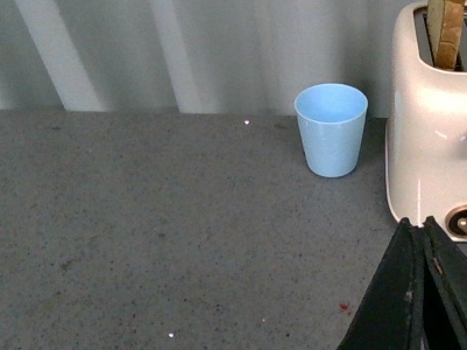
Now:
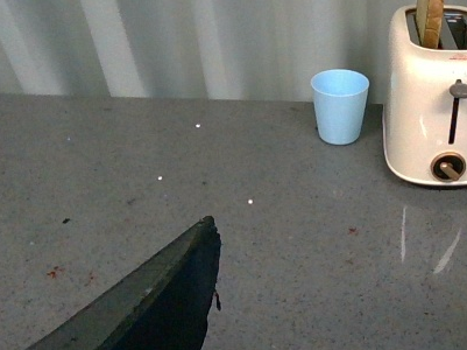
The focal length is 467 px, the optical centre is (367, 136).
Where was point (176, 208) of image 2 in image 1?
[122, 274]
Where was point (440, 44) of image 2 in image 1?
[459, 61]
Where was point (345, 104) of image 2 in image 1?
[338, 130]
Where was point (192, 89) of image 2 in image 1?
[160, 100]
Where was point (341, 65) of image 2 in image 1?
[336, 73]
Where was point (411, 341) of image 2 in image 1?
out of view
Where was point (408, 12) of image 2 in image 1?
[417, 11]
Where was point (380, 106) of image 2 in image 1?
[382, 123]
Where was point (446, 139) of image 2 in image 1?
[466, 189]
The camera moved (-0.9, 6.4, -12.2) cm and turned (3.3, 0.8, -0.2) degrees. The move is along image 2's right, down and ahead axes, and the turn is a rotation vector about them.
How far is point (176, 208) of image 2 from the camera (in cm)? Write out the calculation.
In image 1: (122, 274)
Lens distortion: small
Without the rotation = (122, 274) rotated by (-3.3, -0.8, 0.2) degrees = (108, 304)
Disparity in y = 304 − 208 = 96 px
Pixels from centre = 304 − 136 = 168 px
Depth = (focal length × move down − pixels from centre × move ahead) ÷ disparity = (467 × 6.4 − 168 × (-12.2)) ÷ 96 = (2988.8 − (-2049.6)) ÷ 96 = 5038.4 ÷ 96 = 52.5 cm
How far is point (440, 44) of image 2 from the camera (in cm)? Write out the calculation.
In image 1: (459, 61)
Lens distortion: small
Without the rotation = (459, 61) rotated by (-3.3, -0.8, 0.2) degrees = (452, 89)
Disparity in y = 89 − 44 = 45 px
Pixels from centre = 89 − 136 = -47 px
Depth = (focal length × move down − pixels from centre × move ahead) ÷ disparity = (467 × 6.4 − (-47) × (-12.2)) ÷ 45 = (2988.8 − 573.4) ÷ 45 = 2415.4 ÷ 45 = 53.7 cm
